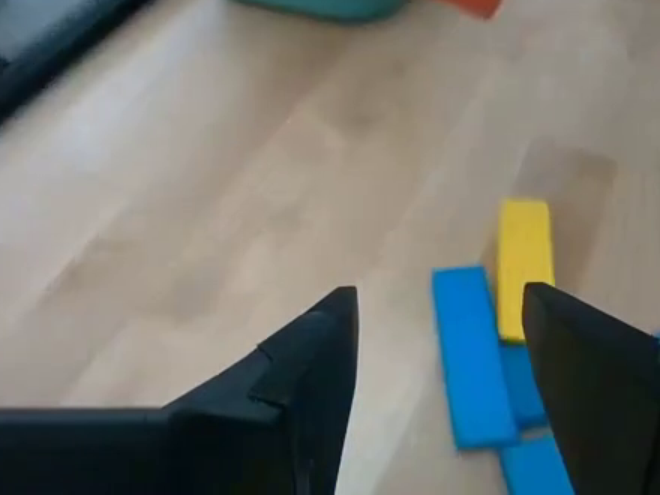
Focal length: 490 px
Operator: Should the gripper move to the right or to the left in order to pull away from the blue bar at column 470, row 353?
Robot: Left
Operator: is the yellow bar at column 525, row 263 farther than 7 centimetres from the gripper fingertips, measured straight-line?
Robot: Yep
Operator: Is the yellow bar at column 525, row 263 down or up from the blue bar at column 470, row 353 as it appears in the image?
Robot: Up
